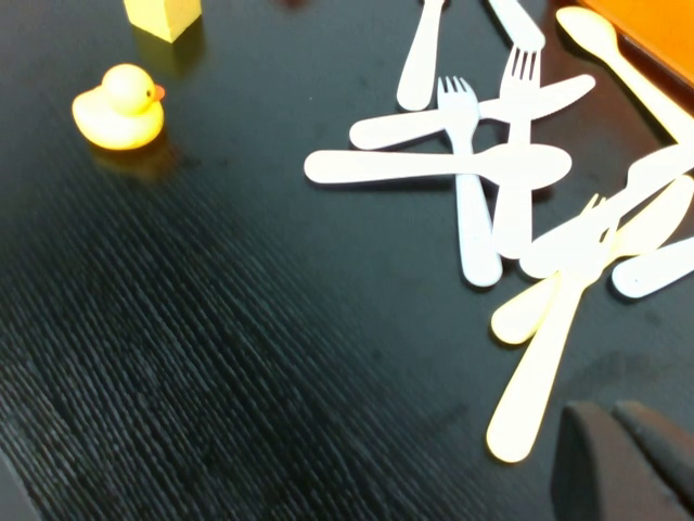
Tell me if the yellow rubber duck at (x=119, y=106) would slide into a 7 cm opening without touching the sides.
Yes.
Give me the range from the camera to the yellow handle at (x=537, y=380).
33.2 cm.
depth of the yellow rubber duck at (x=119, y=106)
37.9 cm.
